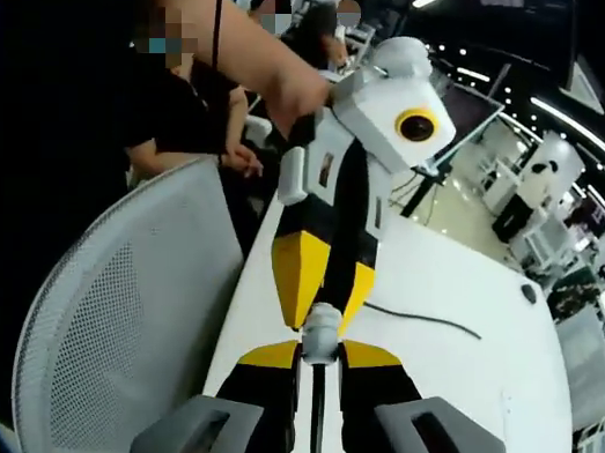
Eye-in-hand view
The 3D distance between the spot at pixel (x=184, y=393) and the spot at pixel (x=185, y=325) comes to 8.9 cm.
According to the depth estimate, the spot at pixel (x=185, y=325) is 25.2 cm from the camera.
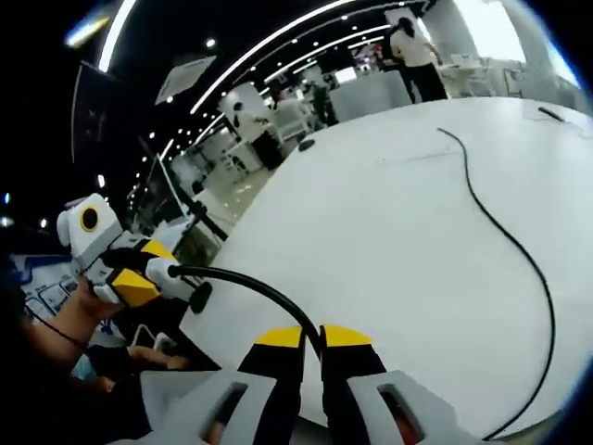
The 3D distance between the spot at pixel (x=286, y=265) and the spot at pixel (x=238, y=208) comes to 314.2 cm.
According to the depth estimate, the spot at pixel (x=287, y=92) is 295.3 cm from the camera.
